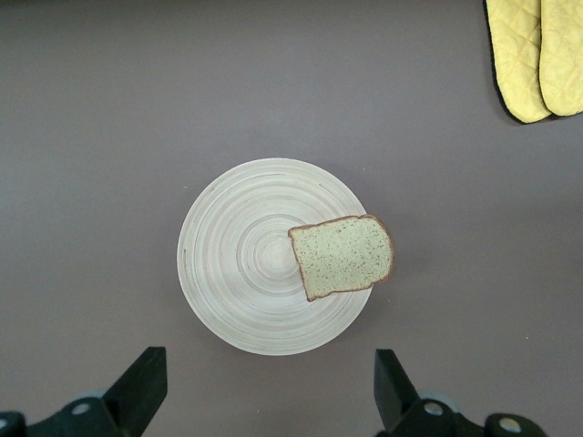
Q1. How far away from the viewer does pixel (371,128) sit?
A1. Roughly 0.543 m

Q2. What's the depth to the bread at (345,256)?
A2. Roughly 0.513 m

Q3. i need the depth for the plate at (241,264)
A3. Roughly 0.552 m

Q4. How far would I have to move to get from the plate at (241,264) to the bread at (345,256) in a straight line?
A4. Roughly 0.162 m

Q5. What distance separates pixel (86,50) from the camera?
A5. Roughly 0.536 m

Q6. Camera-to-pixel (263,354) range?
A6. Roughly 0.536 m

